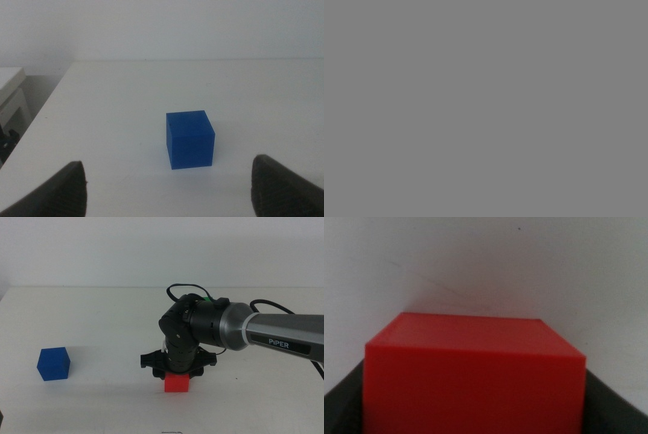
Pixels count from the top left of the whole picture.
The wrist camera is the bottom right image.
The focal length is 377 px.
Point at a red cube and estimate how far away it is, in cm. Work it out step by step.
Pixel: (475, 384)
Opposite edges: (363, 373), (585, 373)
Span in pixels = 585 − 363 = 222 px
Physical span ≈ 5.3 cm
Depth = focal length × physical span ÷ span in pixels = 377 × 5.3 ÷ 222 = 9.0 cm
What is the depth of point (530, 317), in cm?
13.8
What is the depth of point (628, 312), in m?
0.14
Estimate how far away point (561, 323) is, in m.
0.14
